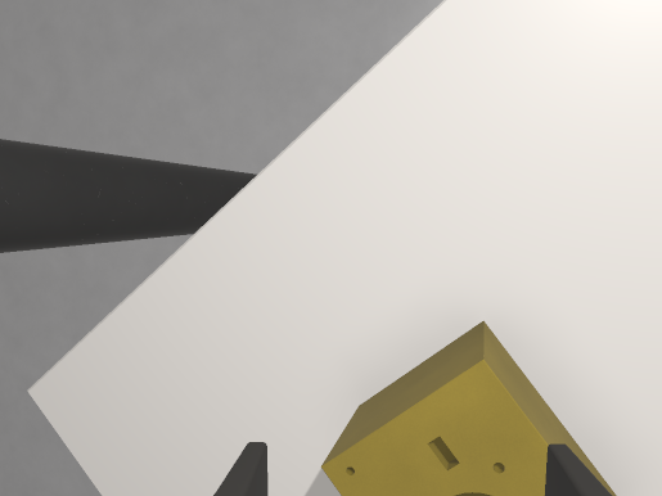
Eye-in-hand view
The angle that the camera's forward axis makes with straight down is 18°.
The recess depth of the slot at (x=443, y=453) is 0.3 in.
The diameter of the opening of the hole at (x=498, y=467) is 0.2 in.
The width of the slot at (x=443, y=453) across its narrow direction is 0.3 in.
